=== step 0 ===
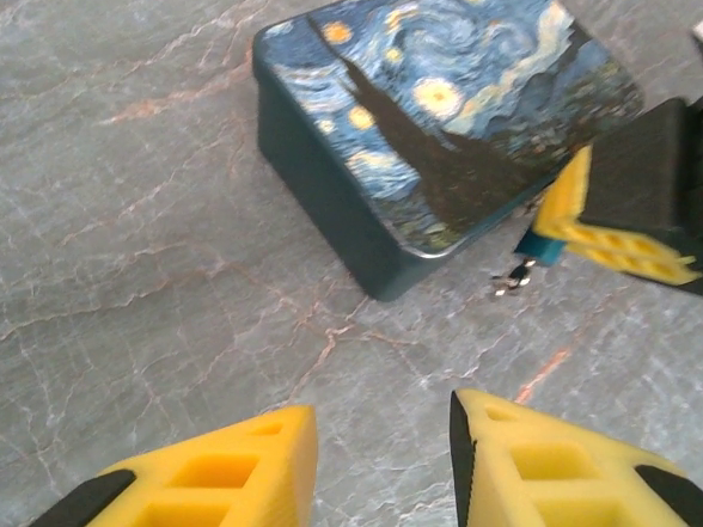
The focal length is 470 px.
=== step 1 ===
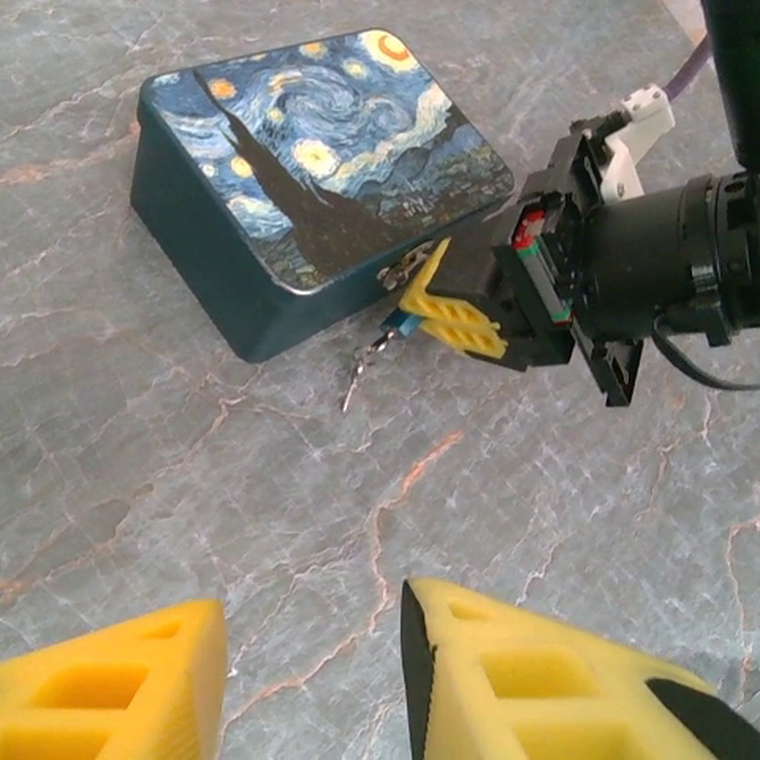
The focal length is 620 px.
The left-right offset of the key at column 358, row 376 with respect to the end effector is 2.5 cm right.
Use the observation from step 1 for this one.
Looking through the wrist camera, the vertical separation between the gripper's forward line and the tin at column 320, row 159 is 3.8 cm up.
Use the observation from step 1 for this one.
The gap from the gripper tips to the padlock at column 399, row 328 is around 23.3 cm.
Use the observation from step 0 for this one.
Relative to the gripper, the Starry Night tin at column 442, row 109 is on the right.
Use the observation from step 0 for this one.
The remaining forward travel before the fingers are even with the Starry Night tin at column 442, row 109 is 15.0 cm.
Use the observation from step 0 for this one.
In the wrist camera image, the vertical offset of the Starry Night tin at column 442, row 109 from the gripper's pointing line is 3.3 cm up.
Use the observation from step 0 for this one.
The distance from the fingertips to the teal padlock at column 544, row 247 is 13.5 cm.
